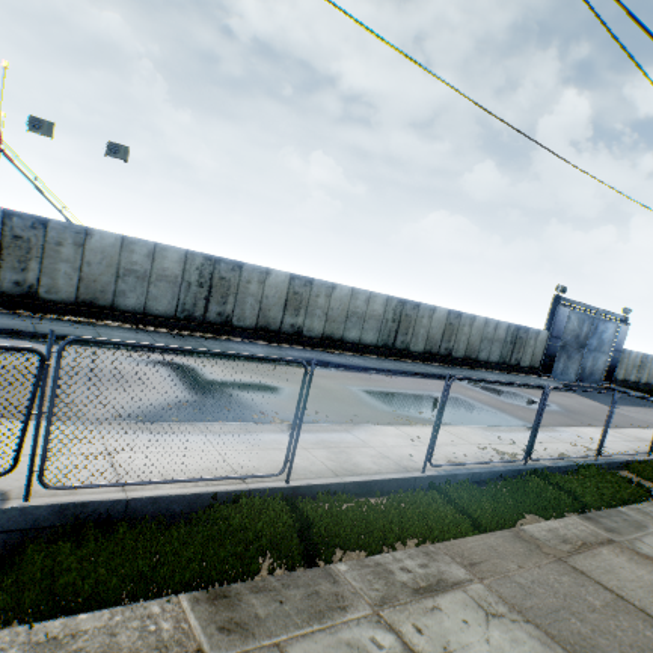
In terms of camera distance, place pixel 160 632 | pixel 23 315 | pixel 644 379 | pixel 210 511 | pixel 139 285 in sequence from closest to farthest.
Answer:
pixel 160 632
pixel 210 511
pixel 23 315
pixel 139 285
pixel 644 379

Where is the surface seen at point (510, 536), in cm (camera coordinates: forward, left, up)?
(800, -315, -359)

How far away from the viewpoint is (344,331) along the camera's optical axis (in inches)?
985

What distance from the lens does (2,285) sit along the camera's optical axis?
16.9 m

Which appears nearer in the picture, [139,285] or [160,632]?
[160,632]

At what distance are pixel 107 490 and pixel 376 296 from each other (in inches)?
792

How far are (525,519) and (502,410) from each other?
1133 centimetres

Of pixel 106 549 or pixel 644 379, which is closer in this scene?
pixel 106 549

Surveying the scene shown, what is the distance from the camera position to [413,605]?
561cm

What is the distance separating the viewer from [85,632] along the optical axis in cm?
429

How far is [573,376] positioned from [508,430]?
86.4ft

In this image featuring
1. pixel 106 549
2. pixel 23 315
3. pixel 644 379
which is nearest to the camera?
pixel 106 549

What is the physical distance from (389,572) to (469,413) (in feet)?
41.5

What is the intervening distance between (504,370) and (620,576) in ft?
87.6

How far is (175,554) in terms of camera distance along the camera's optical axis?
5762mm

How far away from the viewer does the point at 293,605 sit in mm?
5190

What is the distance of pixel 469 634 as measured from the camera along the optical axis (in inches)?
209

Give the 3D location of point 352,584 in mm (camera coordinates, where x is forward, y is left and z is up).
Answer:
(5777, -320, -3168)

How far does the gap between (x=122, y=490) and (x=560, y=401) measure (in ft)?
82.9

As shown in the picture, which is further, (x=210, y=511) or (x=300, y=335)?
(x=300, y=335)

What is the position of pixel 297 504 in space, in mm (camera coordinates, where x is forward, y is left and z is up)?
(8044, 473, -3016)

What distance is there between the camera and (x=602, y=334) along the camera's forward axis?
39060 mm

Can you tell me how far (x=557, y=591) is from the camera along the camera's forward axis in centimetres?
656
